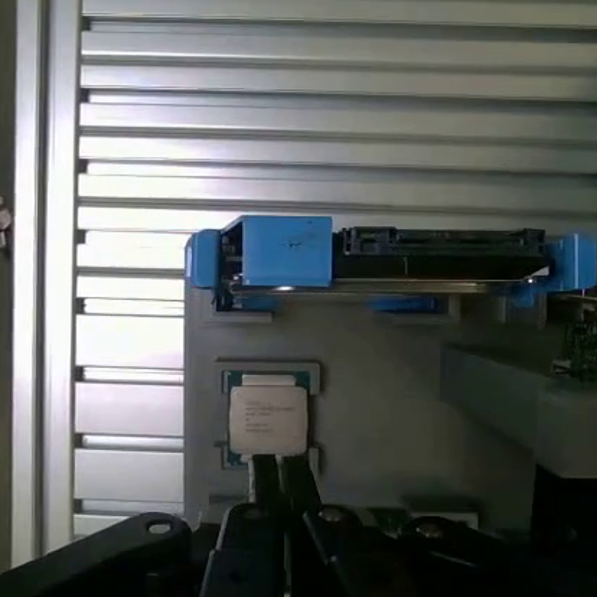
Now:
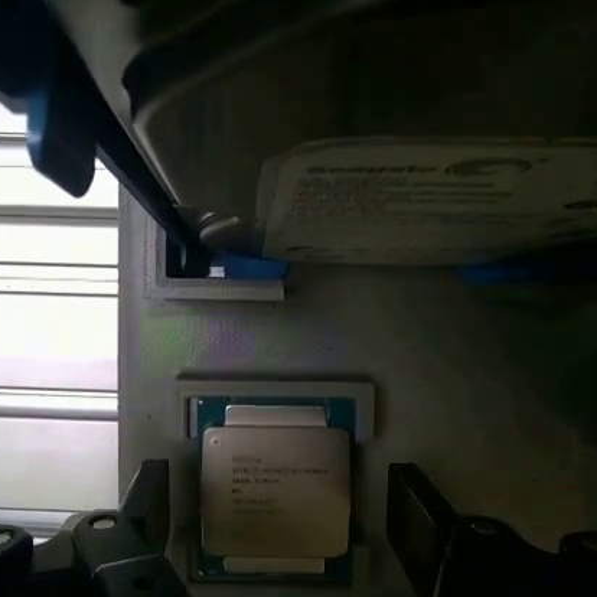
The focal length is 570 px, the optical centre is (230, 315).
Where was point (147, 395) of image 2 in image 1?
[199, 371]
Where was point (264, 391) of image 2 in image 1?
[262, 367]
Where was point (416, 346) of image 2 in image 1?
[343, 344]
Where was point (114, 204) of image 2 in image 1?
[180, 267]
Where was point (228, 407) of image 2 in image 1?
[243, 376]
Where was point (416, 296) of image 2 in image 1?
[343, 317]
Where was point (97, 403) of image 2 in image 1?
[170, 376]
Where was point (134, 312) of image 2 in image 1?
[193, 327]
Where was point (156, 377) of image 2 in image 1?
[204, 361]
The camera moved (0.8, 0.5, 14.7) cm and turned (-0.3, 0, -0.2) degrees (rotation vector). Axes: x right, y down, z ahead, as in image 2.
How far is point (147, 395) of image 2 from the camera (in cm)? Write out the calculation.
In image 1: (199, 371)
Lens distortion: small
With the camera's turn undone = (199, 371) rotated by (0.3, 0, 0.2) degrees = (199, 368)
Shift in x = 199 - 147 = 52 px
Pixels from centre = 199 - 230 = -31 px
Depth = (focal length * move right - pixels from centre * move ahead) / shift = (570 * 0.8 - (-31) * 14.7) / 52 = (456 - (-455.7)) / 52 = 911.7 / 52 = 17.5 cm
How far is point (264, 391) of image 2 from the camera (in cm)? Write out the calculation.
In image 1: (262, 367)
Lens distortion: small
With the camera's turn undone = (262, 367) rotated by (0.3, 0, 0.2) degrees = (262, 364)
Shift in y = 364 - 391 = -27 px
Pixels from centre = 364 - 315 = 49 px
Depth = (focal length * move down - pixels from centre * move ahead) / shift = (570 * 0.5 - 49 * 14.7) / (-27) = (285 - 720.3) / (-27) = -435.3 / (-27) = 16.1 cm
